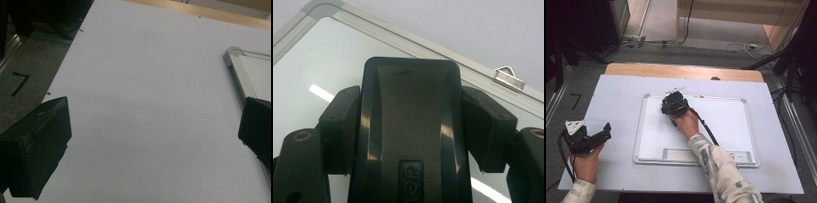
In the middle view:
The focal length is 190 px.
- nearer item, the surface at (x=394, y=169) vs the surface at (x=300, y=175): the surface at (x=300, y=175)
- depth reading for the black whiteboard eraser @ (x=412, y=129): 8.2 centimeters
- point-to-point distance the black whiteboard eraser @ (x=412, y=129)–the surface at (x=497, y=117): 3.3 centimeters
